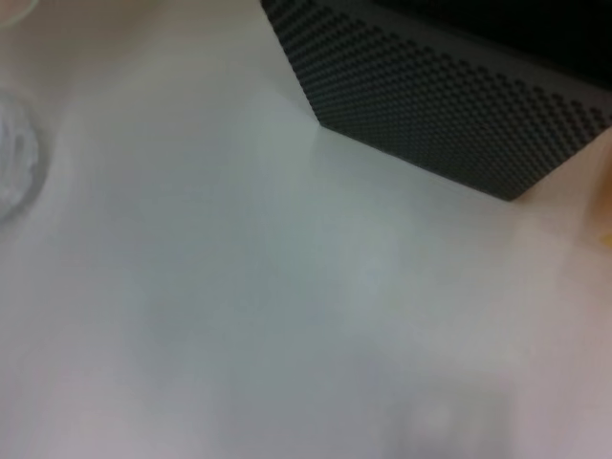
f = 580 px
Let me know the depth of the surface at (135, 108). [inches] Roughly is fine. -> The camera is 8 inches from the surface at (135, 108).
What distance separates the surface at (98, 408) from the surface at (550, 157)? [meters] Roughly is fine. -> They're about 0.17 meters apart.
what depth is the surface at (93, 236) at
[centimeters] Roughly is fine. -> Close to 21 centimeters.
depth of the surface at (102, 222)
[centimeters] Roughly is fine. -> About 21 centimeters from the camera.
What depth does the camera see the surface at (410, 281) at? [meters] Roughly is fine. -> The camera is 0.19 meters from the surface at (410, 281).
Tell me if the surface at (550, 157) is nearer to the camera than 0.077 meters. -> no
